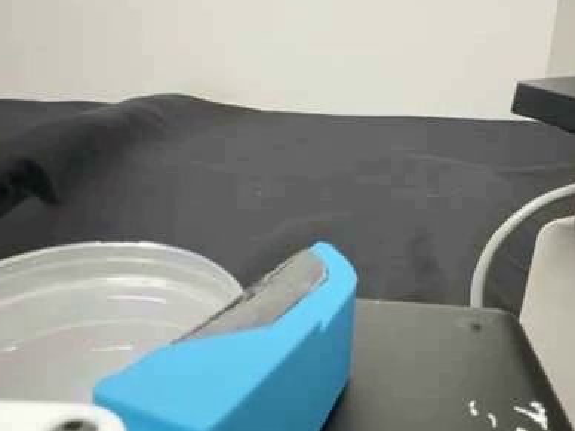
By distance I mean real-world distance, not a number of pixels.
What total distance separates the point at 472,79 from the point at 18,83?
2.580ft

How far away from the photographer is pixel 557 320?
0.966 ft

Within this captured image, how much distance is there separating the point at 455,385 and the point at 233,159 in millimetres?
579

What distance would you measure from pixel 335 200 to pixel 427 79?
521 mm

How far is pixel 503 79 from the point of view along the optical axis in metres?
1.06

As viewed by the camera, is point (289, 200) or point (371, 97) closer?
point (289, 200)

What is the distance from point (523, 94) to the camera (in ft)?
0.80

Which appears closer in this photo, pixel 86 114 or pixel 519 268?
pixel 519 268

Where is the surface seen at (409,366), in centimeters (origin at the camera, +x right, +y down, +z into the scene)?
(3.6, 4.5, 19.2)

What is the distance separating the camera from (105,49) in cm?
111.3

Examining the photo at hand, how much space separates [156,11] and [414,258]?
0.74 meters

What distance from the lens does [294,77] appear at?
1.10m

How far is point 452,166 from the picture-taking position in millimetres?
735

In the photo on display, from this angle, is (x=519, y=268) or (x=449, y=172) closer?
(x=519, y=268)

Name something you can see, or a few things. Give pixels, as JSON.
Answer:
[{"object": "clear petri dish", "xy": [58, 316]}]

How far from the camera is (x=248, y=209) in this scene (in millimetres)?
614

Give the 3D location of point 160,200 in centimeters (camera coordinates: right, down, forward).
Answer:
(-12.1, -1.4, 62.2)

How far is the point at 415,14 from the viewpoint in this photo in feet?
3.39
